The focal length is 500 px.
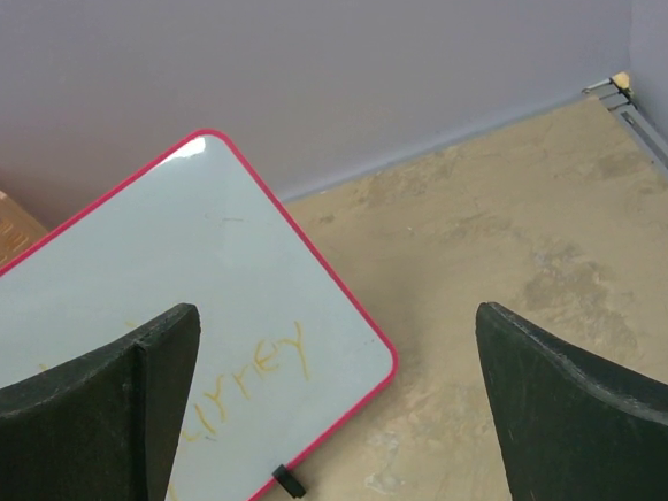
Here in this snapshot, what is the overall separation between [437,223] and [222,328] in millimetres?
312

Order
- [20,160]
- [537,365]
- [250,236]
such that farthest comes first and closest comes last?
[20,160] → [250,236] → [537,365]

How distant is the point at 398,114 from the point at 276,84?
0.593 feet

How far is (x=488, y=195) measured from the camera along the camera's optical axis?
63.3 cm

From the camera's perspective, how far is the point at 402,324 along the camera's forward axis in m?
0.551

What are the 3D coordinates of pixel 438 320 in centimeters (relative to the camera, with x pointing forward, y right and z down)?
(53.5, 11.3, 7.5)

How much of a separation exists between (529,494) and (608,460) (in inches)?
1.49

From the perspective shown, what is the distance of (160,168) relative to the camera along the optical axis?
0.456m

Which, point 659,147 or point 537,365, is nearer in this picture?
point 537,365

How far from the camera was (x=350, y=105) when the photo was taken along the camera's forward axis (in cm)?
72.4

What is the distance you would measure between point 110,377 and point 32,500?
0.085 ft

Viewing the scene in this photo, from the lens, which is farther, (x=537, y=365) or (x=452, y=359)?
(x=452, y=359)

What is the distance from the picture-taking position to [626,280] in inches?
18.84

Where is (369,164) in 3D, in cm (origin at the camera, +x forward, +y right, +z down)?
(78.6, 5.6, -13.4)

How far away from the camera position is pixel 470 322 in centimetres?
51.8

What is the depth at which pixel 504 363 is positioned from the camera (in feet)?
0.404

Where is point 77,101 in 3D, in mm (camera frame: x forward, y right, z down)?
(706, -359, -208)

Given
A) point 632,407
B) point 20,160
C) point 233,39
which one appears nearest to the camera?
point 632,407

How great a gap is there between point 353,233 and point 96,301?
13.68 inches

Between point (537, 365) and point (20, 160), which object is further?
point (20, 160)

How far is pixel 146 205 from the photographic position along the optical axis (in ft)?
1.481

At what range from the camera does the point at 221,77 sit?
68.8 centimetres

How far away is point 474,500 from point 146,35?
0.645 metres
